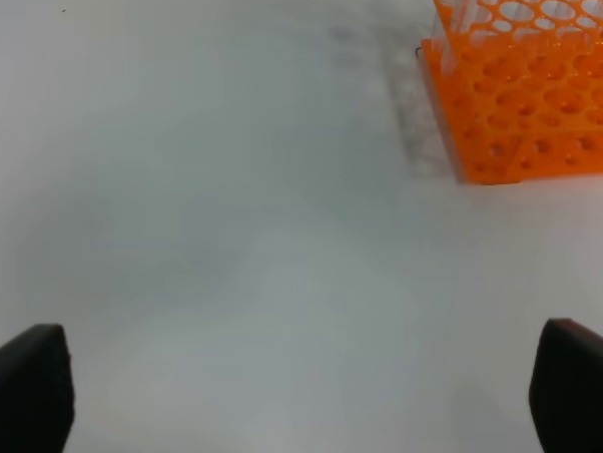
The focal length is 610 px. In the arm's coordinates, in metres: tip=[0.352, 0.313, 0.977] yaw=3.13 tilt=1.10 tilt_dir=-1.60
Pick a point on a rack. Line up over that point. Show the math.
Rack: at (523, 102)
Where the gripper would land: below the image
Offset right in the image ≈ 0.150 m
Offset up in the image ≈ 0.244 m
Image right, in the arm's axes = (cos(yaw), sin(yaw)) = (cos(3.13), sin(3.13)) = (-1.000, 0.012)
Image up, in the arm's axes = (-sin(yaw), cos(yaw)) = (-0.012, -1.000)
Move = offset right × image right + offset up × image up = 0.150 × (-1.000, 0.012) + 0.244 × (-0.012, -1.000) = (-0.153, -0.242) m
Goal = tip + move = (0.352, 0.313) + (-0.153, -0.242) = (0.199, 0.071) m
Distance to move = √((-0.153)² + (-0.242)²) = 0.286 m
Already lined up (within 0.02 m)? 0.286 ≥ 0.02, so no
